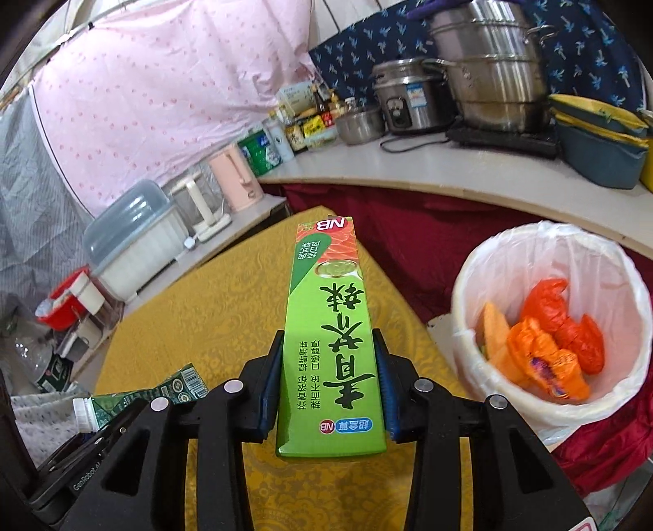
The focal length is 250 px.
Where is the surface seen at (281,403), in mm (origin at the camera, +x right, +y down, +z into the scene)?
(-17, 51, 84)

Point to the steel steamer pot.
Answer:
(490, 68)

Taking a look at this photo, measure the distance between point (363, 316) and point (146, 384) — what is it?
0.421 m

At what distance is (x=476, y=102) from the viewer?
39.7 cm

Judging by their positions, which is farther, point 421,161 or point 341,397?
point 421,161

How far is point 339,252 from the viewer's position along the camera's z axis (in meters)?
0.145

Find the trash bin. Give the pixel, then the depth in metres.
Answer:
(508, 261), 0.275 metres

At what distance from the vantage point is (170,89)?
0.702m

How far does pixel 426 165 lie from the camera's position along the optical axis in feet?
1.577

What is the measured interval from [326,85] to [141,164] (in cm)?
99.1

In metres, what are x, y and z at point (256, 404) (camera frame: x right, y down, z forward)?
(-0.023, 0.044, 0.071)

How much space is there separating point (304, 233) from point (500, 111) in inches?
20.79

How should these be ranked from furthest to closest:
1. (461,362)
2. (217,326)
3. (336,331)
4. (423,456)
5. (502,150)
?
(502,150) > (217,326) > (461,362) > (336,331) > (423,456)

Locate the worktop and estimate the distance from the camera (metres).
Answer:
(450, 179), 0.395 metres

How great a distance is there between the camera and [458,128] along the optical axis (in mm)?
495

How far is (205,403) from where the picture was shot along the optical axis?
6.5cm

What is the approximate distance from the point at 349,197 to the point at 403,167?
249 millimetres

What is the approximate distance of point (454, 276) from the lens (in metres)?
0.633

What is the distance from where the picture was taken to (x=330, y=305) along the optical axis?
0.117 metres

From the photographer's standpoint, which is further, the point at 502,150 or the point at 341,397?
the point at 502,150
